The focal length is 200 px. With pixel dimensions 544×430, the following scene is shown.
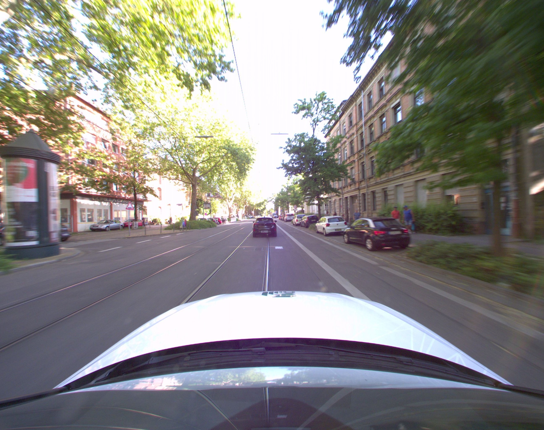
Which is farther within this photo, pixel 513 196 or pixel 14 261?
pixel 513 196

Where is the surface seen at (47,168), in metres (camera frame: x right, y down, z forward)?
(-9.58, -1.86, 8.55)

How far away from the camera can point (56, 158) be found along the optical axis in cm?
881

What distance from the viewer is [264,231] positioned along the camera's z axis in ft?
44.6

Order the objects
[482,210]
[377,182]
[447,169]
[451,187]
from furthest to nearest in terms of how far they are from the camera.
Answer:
[377,182] > [482,210] > [451,187] > [447,169]

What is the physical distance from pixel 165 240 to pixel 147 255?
626 centimetres

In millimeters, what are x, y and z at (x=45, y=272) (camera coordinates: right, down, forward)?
(-7138, 1810, 6319)

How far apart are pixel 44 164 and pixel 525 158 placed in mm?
20130

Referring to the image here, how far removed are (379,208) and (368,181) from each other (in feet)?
11.5

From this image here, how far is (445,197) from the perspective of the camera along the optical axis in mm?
12691

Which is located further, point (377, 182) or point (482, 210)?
point (377, 182)

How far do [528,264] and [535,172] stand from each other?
774 cm

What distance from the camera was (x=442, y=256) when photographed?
592cm

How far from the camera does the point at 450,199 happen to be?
13.6 metres

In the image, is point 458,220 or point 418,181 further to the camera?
point 418,181

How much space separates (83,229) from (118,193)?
7810 millimetres

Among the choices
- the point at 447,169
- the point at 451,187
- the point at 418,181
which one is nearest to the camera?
the point at 447,169

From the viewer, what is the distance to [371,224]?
8.83 m

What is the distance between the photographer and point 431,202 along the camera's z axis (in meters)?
12.7

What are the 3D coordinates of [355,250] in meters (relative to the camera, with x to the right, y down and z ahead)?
(3.48, 1.61, 8.95)

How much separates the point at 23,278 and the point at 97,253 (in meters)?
4.08

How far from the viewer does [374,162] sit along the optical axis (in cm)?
846

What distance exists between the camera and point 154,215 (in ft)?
156
